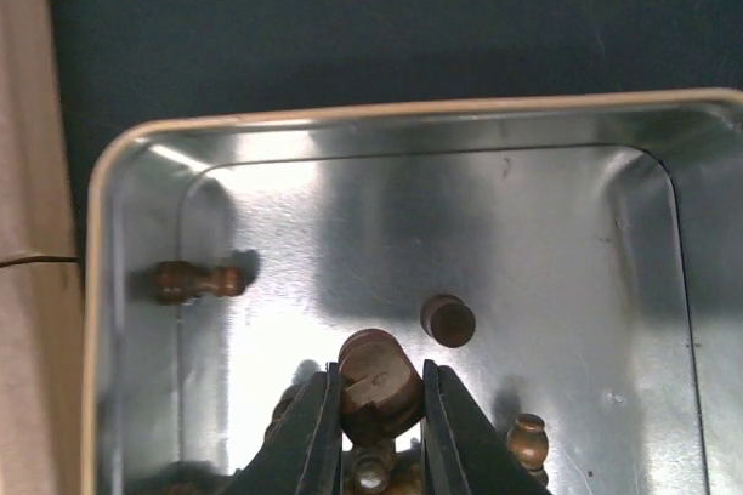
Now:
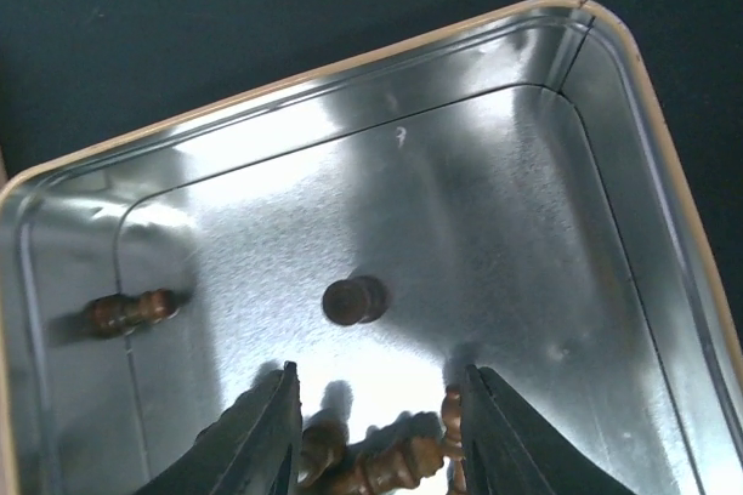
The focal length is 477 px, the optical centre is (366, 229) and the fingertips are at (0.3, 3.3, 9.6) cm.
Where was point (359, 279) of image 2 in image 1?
[449, 297]
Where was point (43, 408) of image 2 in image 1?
[116, 364]
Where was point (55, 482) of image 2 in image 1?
[117, 429]
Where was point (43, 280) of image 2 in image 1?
[126, 236]
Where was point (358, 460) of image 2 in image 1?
[416, 472]
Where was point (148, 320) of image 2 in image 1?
[212, 295]
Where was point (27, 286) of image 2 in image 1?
[115, 240]
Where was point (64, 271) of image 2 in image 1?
[140, 227]
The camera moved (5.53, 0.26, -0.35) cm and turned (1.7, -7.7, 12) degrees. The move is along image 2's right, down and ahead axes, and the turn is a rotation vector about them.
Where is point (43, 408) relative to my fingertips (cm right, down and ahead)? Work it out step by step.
In image 1: (116, 364)
Lens distortion: small
With the camera's turn undone = (116, 364) rotated by (-1.7, 7.7, -12) degrees = (223, 412)
Parallax in x = 223 - 43 = 180 px
Pixels from centre = 223 - 366 = -143 px
Depth = (focal length * move right - pixels from centre * move ahead) / parallax = (477 * 5.53 - (-143) * (-0.35)) / 180 = (2637.81 - 50.05) / 180 = 2587.76 / 180 = 14.4 cm
Right of the camera: about -9.9 cm
Down from the camera: about 5.5 cm
Offset = (right, down, depth) - fingertips = (-9.9, 5.5, 14.4) - (0.3, 3.3, 9.6) = (-10.2, 2.2, 4.8) cm
Between the fingers? no
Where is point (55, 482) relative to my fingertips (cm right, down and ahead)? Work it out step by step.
In image 1: (117, 429)
Lens distortion: small
With the camera's turn undone = (117, 429) rotated by (-1.7, 7.7, -12) degrees = (236, 474)
Parallax in x = 236 - 55 = 181 px
Pixels from centre = 236 - 366 = -130 px
Depth = (focal length * move right - pixels from centre * move ahead) / parallax = (477 * 5.53 - (-130) * (-0.35)) / 181 = (2637.81 - 45.5) / 181 = 2592.31 / 181 = 14.3 cm
Right of the camera: about -9.5 cm
Down from the camera: about 7.7 cm
Offset = (right, down, depth) - fingertips = (-9.5, 7.7, 14.3) - (0.3, 3.3, 9.6) = (-9.8, 4.4, 4.7) cm
Between the fingers? no
